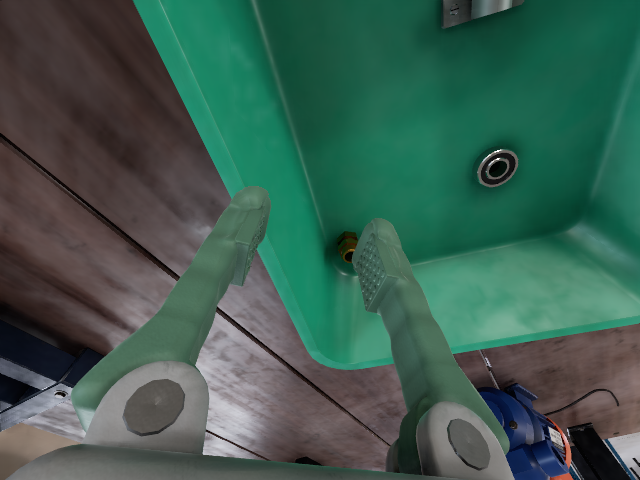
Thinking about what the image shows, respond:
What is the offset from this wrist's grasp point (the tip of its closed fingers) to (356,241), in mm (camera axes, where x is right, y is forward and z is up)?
(45, 179, -6)

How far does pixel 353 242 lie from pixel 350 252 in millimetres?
20

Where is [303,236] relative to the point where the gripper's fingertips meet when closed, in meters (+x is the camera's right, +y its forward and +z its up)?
(-0.013, 0.133, -0.001)

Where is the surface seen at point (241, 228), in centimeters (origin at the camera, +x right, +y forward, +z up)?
(-2.9, 10.1, 0.4)

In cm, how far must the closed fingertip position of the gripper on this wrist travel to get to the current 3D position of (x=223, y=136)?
8.1

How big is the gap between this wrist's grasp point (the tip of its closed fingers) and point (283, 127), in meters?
0.150

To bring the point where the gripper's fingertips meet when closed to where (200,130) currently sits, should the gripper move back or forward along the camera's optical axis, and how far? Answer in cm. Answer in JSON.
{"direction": "forward", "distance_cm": 2.1}

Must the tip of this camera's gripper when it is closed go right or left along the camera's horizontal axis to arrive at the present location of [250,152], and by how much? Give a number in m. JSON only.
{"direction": "left", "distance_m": 0.045}

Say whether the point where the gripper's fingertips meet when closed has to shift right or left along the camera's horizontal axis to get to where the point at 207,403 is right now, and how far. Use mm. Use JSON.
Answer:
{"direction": "left", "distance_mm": 18}

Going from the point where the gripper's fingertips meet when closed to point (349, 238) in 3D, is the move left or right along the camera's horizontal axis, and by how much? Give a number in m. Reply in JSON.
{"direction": "right", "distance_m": 0.038}

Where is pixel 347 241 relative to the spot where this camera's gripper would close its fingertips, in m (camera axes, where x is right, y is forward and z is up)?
(0.034, 0.176, -0.006)

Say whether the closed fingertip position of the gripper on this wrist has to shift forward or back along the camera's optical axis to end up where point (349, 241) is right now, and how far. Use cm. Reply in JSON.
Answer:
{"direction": "forward", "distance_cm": 17.7}

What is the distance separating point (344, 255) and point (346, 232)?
0.033 metres

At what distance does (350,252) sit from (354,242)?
19 millimetres

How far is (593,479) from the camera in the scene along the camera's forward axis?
115.5 centimetres

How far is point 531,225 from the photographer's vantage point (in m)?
0.330

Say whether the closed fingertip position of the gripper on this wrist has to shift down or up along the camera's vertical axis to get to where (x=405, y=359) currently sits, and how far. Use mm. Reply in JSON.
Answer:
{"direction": "down", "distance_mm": 43}

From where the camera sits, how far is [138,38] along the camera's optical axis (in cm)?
22.3

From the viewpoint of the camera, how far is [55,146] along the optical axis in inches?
10.65

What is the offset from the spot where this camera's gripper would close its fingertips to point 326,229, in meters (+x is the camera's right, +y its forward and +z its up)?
(0.011, 0.191, 0.008)
